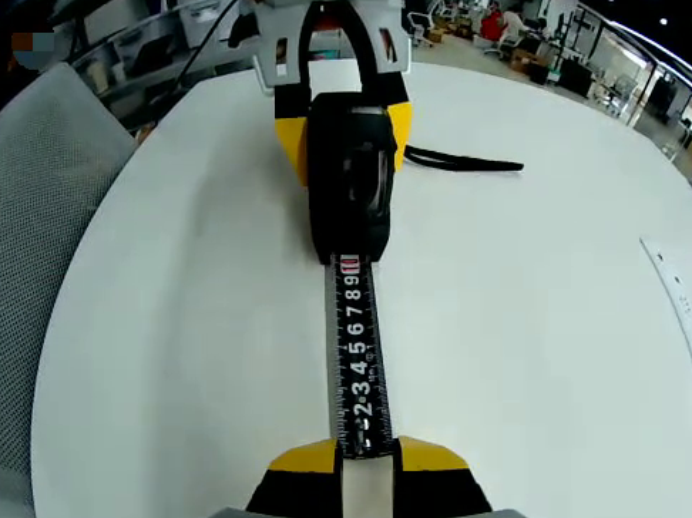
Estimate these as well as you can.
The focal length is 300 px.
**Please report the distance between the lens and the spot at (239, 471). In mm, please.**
About 108 millimetres

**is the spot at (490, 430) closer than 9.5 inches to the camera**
Yep

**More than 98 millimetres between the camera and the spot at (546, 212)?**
Yep

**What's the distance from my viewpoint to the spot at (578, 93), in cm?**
About 294.6 centimetres

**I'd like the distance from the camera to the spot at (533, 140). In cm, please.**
About 29.9 centimetres

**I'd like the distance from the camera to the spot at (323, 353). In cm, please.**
About 14.5 centimetres

